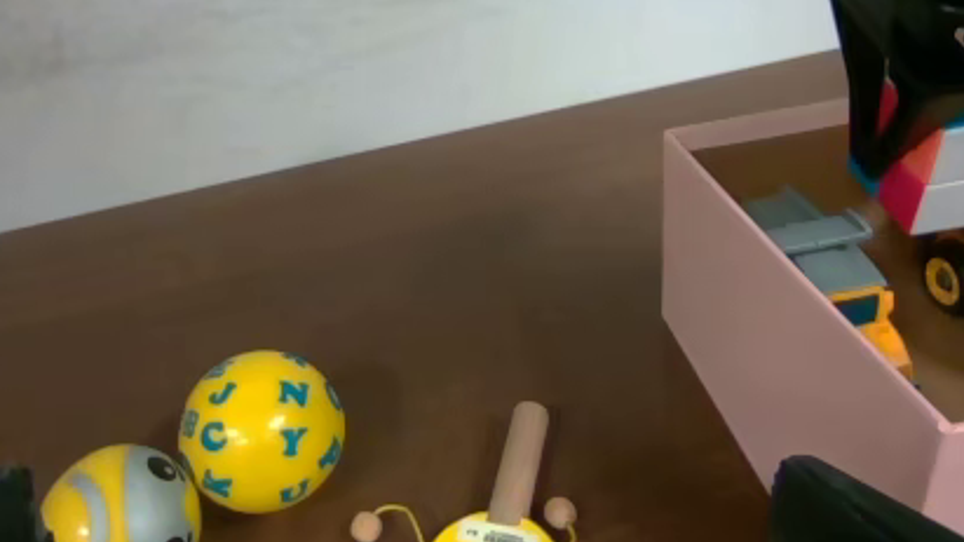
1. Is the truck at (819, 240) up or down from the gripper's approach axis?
Down
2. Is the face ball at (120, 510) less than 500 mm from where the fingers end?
Yes
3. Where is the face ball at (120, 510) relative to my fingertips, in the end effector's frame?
Left: 10 cm / down: 13 cm / forward: 12 cm
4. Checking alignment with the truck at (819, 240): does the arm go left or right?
Right
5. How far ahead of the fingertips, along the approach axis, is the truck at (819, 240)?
19 cm
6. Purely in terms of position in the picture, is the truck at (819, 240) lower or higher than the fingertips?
Higher
